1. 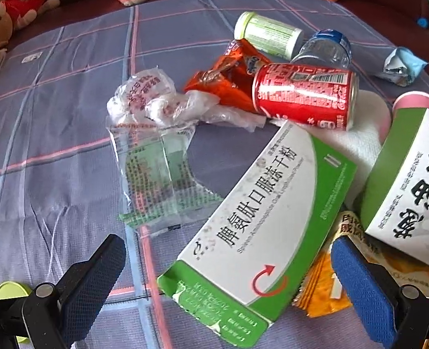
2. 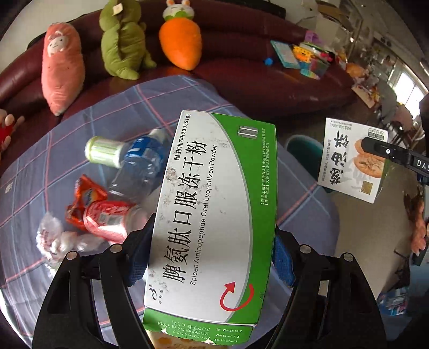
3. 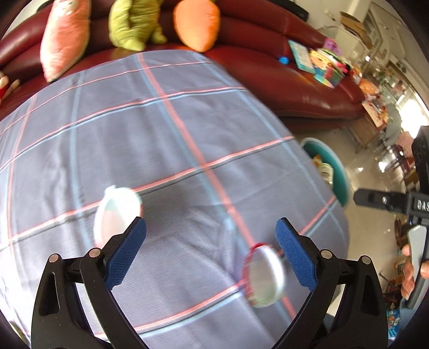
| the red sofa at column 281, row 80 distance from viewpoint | 619 mm |
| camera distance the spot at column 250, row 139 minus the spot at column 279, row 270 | 114 mm |
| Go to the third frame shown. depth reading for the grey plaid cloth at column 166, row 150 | 219 mm |
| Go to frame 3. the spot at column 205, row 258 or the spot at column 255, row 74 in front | The spot at column 205, row 258 |
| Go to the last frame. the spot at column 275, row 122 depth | 311 mm |
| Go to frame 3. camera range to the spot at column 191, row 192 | 197 mm |
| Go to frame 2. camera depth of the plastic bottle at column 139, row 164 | 237 mm |
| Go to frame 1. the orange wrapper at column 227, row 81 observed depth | 244 mm |
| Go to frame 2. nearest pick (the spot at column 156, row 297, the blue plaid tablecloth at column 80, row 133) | The spot at column 156, row 297 |
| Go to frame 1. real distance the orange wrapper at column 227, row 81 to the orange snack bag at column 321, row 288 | 204 mm |
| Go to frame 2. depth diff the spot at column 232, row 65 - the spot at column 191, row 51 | 111 mm |
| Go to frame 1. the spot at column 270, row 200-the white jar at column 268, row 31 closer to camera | The spot at column 270, row 200 |
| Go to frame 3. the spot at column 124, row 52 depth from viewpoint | 473 mm |
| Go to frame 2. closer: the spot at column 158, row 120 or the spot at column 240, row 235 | The spot at column 240, row 235 |
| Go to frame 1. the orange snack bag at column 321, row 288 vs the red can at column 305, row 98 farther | The red can |
